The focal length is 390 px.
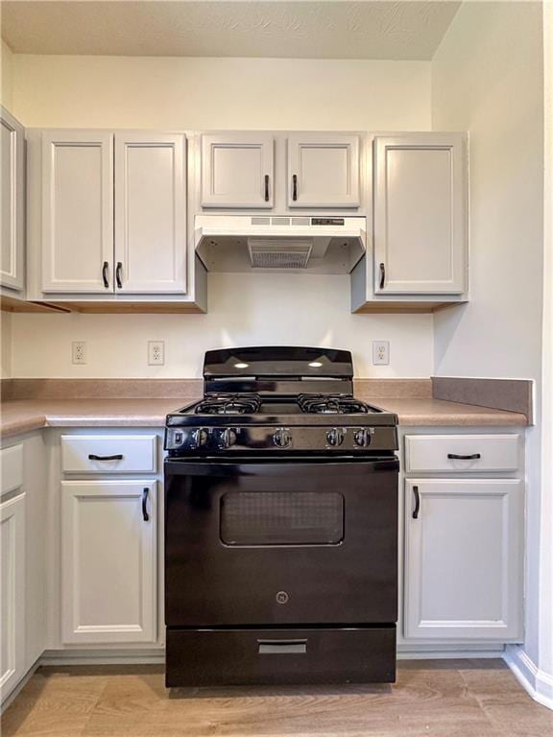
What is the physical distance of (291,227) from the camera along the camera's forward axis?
1579 millimetres

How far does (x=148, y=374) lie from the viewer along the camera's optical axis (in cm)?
201

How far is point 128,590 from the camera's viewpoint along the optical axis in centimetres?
139

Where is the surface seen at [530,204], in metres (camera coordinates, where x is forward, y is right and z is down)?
(1.36, 0.88, -0.57)

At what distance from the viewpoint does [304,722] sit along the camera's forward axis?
123 cm

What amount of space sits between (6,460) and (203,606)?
771 mm

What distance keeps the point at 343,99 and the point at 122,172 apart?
118 centimetres

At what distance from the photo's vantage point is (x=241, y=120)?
2002 millimetres

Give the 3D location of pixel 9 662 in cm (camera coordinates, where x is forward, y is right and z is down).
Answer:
(123, -83, 92)

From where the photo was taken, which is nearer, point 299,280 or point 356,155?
point 356,155

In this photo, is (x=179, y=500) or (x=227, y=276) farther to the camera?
(x=227, y=276)

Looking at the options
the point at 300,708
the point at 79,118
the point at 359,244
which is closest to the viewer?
the point at 300,708

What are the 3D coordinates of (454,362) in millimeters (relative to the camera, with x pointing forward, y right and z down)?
(1852, 835, -29)

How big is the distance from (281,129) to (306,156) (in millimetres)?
434

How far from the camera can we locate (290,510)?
1.30 metres

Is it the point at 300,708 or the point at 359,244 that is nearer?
the point at 300,708

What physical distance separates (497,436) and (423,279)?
0.73m

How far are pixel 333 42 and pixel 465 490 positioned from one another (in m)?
2.10

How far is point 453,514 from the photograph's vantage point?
1.41 metres

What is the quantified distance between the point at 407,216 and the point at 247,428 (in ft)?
3.86

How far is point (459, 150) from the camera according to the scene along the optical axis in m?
1.72

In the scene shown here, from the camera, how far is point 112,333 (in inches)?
79.1

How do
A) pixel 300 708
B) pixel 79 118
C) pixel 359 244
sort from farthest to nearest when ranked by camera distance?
pixel 79 118
pixel 359 244
pixel 300 708
